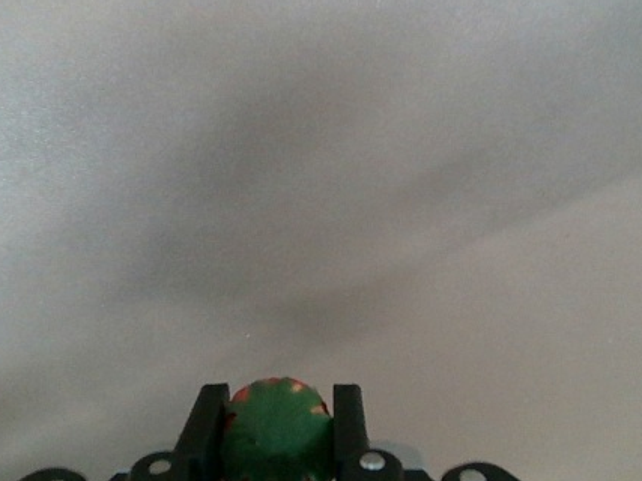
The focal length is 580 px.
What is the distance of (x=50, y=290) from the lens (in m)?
0.260

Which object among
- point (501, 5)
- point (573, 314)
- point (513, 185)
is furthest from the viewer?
point (573, 314)

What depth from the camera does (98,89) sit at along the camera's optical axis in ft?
0.717

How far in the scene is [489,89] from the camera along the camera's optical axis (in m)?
0.212

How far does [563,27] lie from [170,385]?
0.227 metres

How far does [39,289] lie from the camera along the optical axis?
260 millimetres

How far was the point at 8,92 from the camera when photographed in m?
0.221

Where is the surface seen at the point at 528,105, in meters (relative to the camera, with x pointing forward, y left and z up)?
(0.214, -0.077, 0.050)

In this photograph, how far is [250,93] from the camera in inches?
8.53

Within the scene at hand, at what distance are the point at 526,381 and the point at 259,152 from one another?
0.159 metres

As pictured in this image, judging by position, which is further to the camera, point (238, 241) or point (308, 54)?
point (238, 241)

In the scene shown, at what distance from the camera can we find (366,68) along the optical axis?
0.210 m

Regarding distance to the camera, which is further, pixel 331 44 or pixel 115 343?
pixel 115 343

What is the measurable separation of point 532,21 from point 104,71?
0.519 ft

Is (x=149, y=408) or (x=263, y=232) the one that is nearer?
(x=263, y=232)

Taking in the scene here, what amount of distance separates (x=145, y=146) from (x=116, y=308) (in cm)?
7.9

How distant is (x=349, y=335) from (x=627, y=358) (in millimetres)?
124

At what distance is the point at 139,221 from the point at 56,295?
0.185 feet

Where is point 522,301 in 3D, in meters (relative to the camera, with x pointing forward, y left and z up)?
(0.250, -0.086, -0.026)

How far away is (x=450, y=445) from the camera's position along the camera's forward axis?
28.7cm

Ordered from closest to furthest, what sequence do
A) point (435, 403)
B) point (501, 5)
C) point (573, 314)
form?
point (501, 5), point (573, 314), point (435, 403)

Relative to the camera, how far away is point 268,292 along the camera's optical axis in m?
0.254

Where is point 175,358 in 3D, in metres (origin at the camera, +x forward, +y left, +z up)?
(0.273, 0.067, -0.054)
